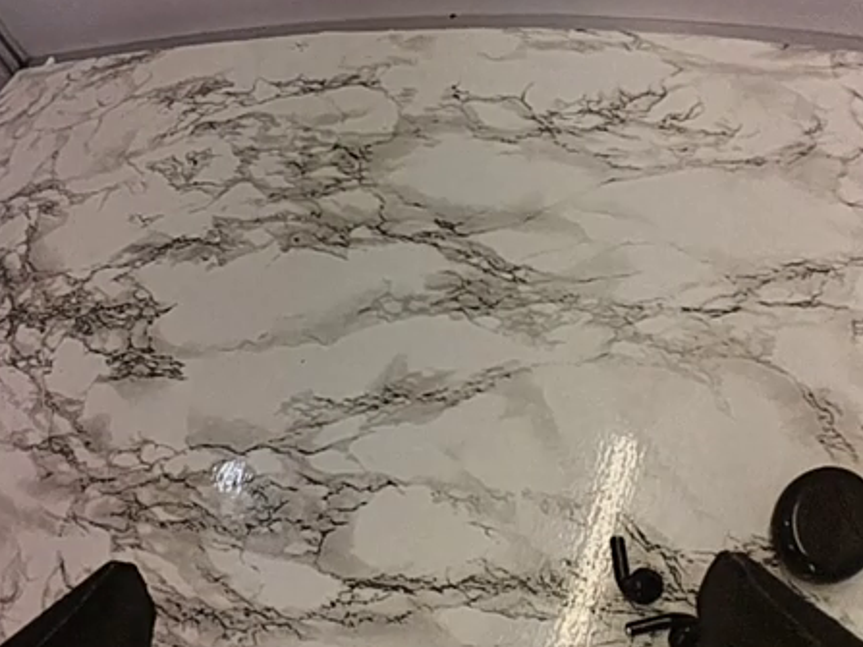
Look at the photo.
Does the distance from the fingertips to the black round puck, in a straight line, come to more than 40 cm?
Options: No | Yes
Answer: No
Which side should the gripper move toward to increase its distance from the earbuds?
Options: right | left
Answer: left
